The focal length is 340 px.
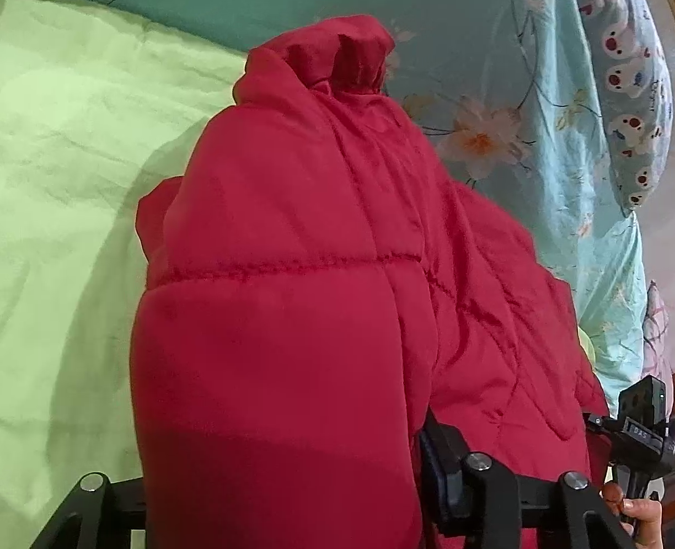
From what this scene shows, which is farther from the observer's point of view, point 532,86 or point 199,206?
point 532,86

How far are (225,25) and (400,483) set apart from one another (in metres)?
0.318

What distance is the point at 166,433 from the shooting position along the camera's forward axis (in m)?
0.059

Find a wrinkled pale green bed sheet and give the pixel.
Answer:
(19,223)

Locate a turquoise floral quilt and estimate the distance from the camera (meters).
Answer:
[487,57], 0.249 meters

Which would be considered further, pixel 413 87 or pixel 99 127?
pixel 413 87

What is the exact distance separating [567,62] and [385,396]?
39.5 centimetres

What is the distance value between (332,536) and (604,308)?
3.099ft

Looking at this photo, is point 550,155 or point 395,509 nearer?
point 395,509

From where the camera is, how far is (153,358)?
0.065 meters

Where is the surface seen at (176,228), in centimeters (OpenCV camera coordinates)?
(-4.0, -1.2, 7.9)

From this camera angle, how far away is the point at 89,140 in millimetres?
147

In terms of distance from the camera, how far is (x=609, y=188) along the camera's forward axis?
17.89 inches

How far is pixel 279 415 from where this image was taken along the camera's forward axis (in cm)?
6.3

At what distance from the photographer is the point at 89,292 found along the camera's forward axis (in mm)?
127

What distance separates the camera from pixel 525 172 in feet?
1.159

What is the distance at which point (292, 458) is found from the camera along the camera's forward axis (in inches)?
2.34

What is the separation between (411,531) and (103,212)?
19.0cm

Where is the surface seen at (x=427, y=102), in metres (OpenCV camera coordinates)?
(0.088, -0.171, 0.297)
